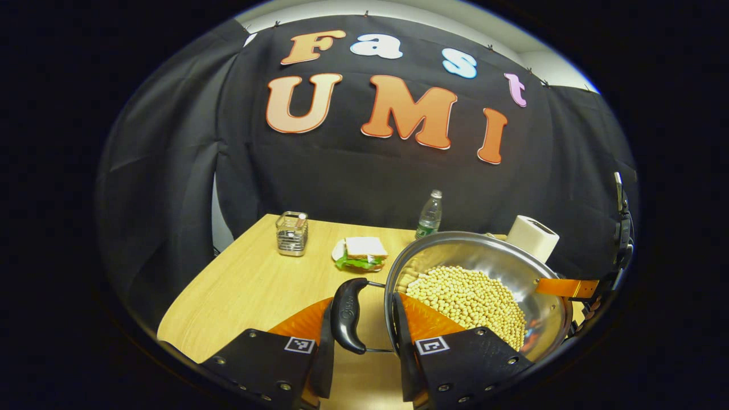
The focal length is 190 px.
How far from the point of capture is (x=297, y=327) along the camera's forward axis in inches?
3.10

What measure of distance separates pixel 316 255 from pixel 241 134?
715 mm

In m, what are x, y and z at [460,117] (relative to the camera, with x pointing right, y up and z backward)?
(0.395, 0.420, -0.587)

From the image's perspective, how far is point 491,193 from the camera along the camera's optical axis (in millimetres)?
709

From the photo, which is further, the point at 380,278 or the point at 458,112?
the point at 458,112

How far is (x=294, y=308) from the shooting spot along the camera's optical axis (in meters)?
0.28

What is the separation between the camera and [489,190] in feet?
2.31

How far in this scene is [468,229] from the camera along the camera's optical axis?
77.2 cm

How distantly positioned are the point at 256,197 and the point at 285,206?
0.20 m

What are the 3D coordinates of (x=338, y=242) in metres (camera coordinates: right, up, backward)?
(-0.080, -0.121, -0.530)

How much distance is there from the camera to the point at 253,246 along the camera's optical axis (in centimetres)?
44.0

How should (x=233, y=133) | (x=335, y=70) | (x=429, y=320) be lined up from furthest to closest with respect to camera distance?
(x=233, y=133)
(x=335, y=70)
(x=429, y=320)

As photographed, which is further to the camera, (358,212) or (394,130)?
(358,212)

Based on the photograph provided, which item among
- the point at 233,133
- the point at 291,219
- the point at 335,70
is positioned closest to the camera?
the point at 291,219

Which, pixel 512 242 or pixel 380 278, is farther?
pixel 512 242

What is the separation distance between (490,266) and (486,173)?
65.7cm

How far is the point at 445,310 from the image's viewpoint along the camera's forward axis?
6.02 inches

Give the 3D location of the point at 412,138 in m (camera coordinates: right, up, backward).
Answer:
(0.180, 0.299, -0.628)

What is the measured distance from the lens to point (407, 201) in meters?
0.73

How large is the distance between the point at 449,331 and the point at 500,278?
19.9 cm

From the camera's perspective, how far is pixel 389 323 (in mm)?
97

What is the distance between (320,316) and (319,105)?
729mm

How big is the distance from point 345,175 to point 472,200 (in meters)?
0.57
